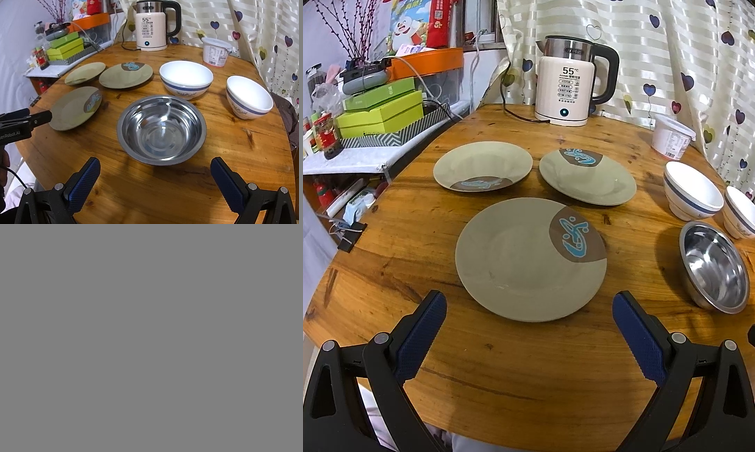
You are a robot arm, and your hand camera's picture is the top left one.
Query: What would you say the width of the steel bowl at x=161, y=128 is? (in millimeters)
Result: 127 mm
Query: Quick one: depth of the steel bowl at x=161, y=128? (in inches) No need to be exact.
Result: 9 in
